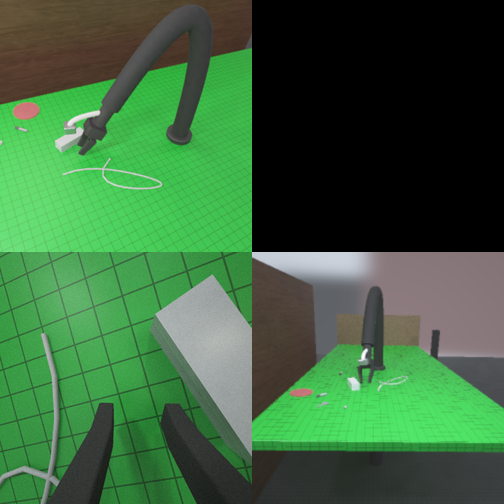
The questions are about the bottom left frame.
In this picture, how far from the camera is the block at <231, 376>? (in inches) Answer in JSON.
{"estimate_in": 2.8}
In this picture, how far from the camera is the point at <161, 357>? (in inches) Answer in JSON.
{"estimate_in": 4.0}
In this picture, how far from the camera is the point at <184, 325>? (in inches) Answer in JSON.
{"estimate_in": 2.8}
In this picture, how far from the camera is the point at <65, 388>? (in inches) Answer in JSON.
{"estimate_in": 4.2}
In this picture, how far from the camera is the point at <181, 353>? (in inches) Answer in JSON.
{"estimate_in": 2.8}
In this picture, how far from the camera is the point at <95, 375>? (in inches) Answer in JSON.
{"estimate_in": 4.1}
